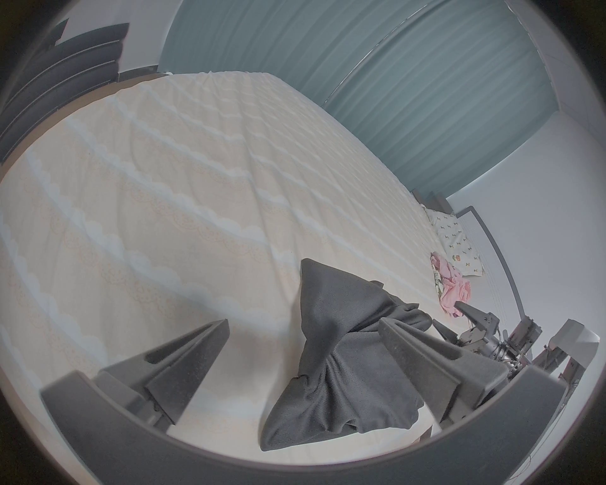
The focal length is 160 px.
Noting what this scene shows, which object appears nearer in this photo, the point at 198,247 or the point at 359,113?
the point at 198,247

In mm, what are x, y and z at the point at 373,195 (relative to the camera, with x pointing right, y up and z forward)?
(232, 156, 501)

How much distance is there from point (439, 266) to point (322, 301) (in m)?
0.718

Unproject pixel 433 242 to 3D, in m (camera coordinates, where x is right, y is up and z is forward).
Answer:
(0.824, 0.000, 0.858)

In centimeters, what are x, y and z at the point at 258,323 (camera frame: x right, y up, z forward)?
(-3.9, -7.1, 13.4)

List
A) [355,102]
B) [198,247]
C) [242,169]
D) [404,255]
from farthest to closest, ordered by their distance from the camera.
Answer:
[355,102]
[404,255]
[242,169]
[198,247]

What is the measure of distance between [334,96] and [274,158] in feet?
4.145

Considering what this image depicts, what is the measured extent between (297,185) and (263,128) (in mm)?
173

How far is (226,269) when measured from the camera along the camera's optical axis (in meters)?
0.140

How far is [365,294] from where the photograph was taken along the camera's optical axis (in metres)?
0.180

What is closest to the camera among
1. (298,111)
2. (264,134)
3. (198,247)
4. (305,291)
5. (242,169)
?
(198,247)

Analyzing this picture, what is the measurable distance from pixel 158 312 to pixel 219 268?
6.3cm

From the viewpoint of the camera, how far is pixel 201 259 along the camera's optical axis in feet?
0.431

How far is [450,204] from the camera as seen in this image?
139.6 cm

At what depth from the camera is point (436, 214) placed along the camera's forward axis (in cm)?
120.7

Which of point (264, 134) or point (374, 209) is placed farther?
point (374, 209)

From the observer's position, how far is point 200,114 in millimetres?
213

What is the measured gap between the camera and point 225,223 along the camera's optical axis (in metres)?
0.161

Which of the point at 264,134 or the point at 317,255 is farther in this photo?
the point at 264,134

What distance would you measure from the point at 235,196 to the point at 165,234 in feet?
0.291

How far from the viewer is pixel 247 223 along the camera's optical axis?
0.574 ft

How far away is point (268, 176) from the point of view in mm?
234

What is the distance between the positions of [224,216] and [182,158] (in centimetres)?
10.2
